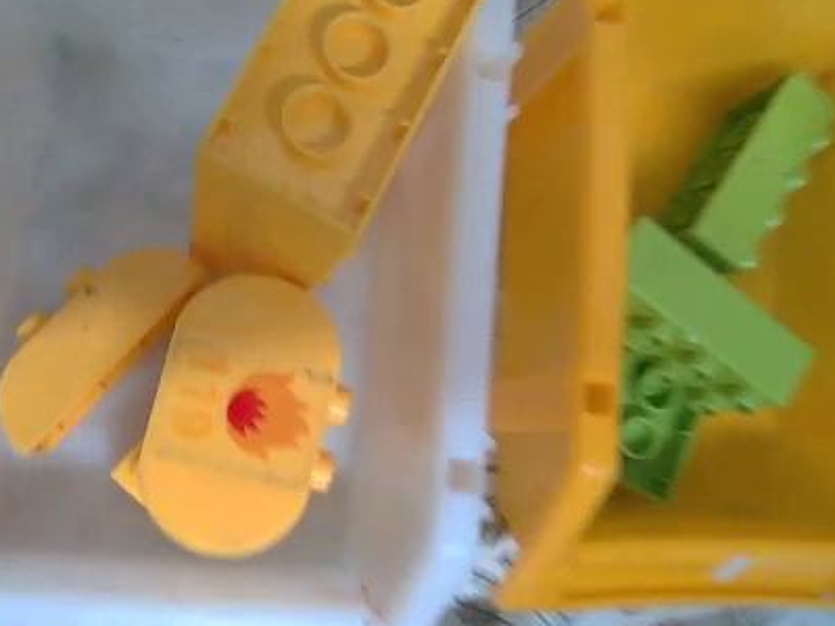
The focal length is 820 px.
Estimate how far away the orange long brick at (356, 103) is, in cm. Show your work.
Actual span ≈ 3.1 cm
Endpoints: (253, 50), (412, 132)
Span in the image = √((412 - 253)² + (132 - 50)²) = 179 px
Depth = focal length × actual span / span in the image = 820 × 3.1 / 179 = 14.2 cm
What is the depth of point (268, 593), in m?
0.196
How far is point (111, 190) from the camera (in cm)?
23.2
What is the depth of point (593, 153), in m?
0.181
